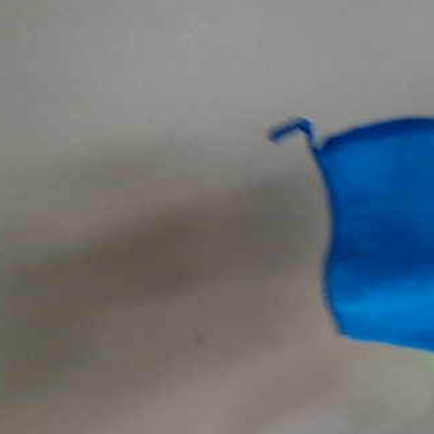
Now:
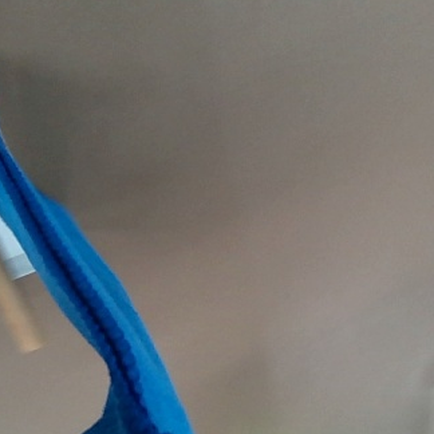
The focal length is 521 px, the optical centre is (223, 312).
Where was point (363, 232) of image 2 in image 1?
[87, 360]
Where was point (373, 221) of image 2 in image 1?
[96, 351]
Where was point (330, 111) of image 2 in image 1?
[26, 257]
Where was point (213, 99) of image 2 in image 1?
out of view
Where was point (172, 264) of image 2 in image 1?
out of view
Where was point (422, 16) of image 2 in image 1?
[108, 186]
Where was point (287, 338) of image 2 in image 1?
out of view
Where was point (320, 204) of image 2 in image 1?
[32, 334]
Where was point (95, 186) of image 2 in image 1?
out of view
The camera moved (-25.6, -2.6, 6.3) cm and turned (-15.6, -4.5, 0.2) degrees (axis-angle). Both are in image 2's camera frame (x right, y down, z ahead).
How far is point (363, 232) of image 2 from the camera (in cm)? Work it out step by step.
Match in image 1: (87, 360)
Lens distortion: small
With the camera's turn undone = (87, 360) rotated by (15.6, 4.5, -0.2) degrees = (129, 218)
Disparity in x = 129 − 363 = -234 px
Pixels from centre = 129 − 223 = -94 px
Depth = (focal length × move right − pixels from centre × move ahead) / disparity = (521 × (-25.6) − (-94) × 6.3) / (-234) = (-13337.6 − (-592.2)) / (-234) = -12745.4 / (-234) = 54.5 cm
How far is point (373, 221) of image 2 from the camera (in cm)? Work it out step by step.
Match in image 1: (96, 351)
Lens distortion: small
With the camera's turn undone = (96, 351) rotated by (15.6, 4.5, -0.2) degrees = (137, 209)
Disparity in x = 137 − 373 = -236 px
Pixels from centre = 137 − 223 = -86 px
Depth = (focal length × move right − pixels from centre × move ahead) / disparity = (521 × (-25.6) − (-86) × 6.3) / (-236) = (-13337.6 − (-541.8)) / (-236) = -12795.8 / (-236) = 54.2 cm
